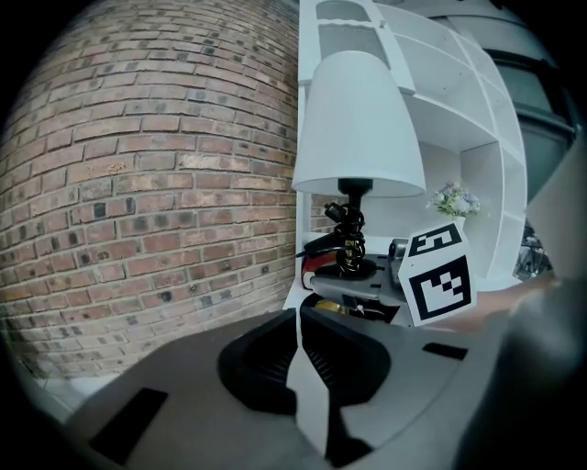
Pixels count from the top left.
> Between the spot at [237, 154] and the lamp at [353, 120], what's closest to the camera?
the lamp at [353, 120]
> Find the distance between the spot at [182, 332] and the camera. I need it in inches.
14.5 inches
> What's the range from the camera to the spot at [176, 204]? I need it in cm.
32.3 centimeters
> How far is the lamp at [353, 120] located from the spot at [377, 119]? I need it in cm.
2.1 centimeters
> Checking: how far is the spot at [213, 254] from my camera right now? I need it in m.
0.424 meters
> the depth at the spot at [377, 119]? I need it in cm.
8.8 centimeters
